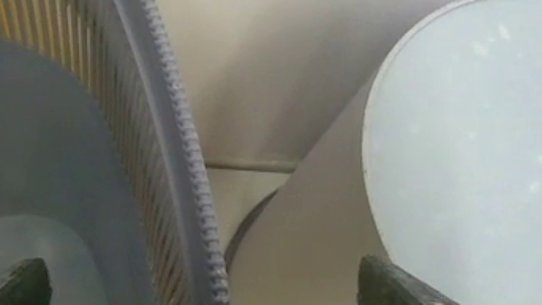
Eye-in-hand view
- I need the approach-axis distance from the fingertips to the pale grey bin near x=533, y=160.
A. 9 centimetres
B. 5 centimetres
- A
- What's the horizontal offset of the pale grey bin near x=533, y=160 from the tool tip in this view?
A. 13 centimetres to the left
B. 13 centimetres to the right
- B
